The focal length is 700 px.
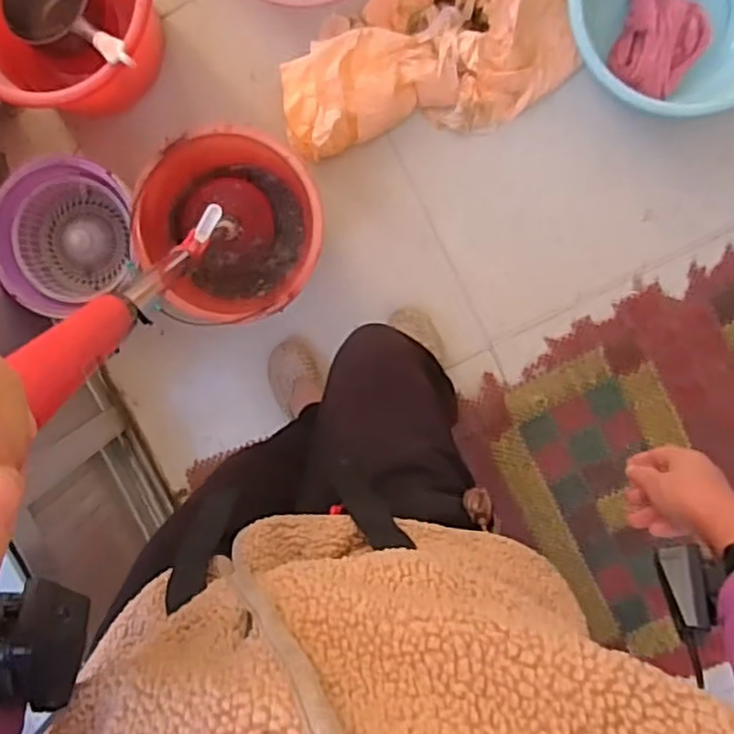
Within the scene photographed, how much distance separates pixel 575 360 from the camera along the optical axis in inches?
54.95

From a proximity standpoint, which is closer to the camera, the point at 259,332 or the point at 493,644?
the point at 493,644

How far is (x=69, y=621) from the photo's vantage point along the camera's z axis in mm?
282

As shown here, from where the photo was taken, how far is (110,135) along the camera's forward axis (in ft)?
4.317

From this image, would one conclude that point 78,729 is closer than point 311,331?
Yes

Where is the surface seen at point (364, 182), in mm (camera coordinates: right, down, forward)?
(-15, -350, 1334)

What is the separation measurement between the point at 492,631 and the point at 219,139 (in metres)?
0.975

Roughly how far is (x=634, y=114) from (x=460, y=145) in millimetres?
310

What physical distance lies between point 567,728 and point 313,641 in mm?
98

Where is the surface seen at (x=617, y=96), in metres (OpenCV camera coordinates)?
(0.425, -0.475, 1.302)

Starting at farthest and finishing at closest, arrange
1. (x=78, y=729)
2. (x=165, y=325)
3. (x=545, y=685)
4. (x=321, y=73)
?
(x=165, y=325), (x=321, y=73), (x=78, y=729), (x=545, y=685)

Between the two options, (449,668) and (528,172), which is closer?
(449,668)

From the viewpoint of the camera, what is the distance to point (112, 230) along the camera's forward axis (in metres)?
1.202

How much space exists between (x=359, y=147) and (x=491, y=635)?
117.1 centimetres

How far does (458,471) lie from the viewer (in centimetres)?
64.4

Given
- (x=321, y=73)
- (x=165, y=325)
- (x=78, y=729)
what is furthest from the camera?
(x=165, y=325)

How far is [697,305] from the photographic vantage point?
4.626ft

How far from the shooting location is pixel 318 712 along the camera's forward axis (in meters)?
0.226

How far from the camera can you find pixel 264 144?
1086 mm

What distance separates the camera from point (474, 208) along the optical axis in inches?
53.86

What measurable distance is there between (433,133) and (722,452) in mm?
825

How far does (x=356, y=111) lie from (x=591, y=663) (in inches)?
44.15

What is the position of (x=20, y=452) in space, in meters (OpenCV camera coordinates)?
(-0.109, 0.027, 0.203)
